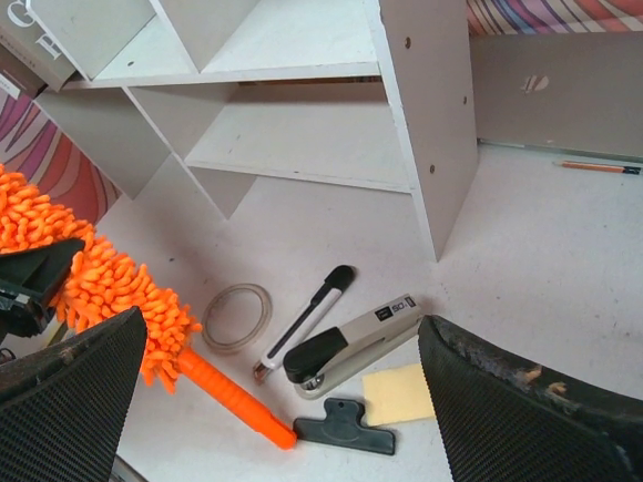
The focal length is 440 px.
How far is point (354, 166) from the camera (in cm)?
43.9
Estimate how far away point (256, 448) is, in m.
0.444
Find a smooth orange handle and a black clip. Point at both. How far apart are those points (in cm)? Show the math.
Smooth orange handle: at (203, 373), depth ~ 41.0 cm
Black clip: at (340, 429), depth ~ 41.1 cm
Difference in the image plane ~ 13.9 cm
Depth difference = 41.1 - 41.0 = 0.1 cm
Distance = sqrt(difference in the image plane**2 + depth difference**2) = sqrt(13.9**2 + 0.1**2) = 13.9 cm
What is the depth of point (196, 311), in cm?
58.3
